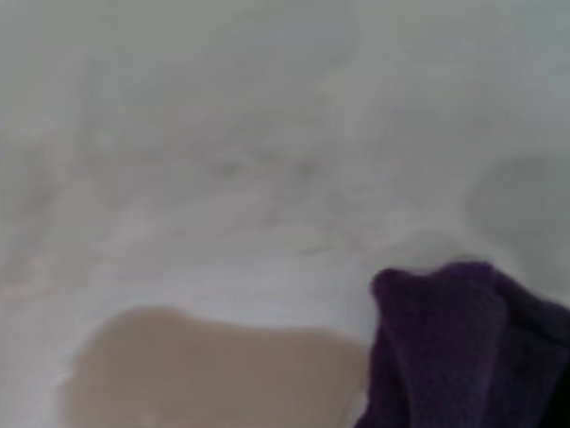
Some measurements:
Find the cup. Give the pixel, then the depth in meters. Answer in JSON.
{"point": null, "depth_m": null}
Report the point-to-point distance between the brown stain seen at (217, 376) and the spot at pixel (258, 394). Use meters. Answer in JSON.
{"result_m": 0.018}
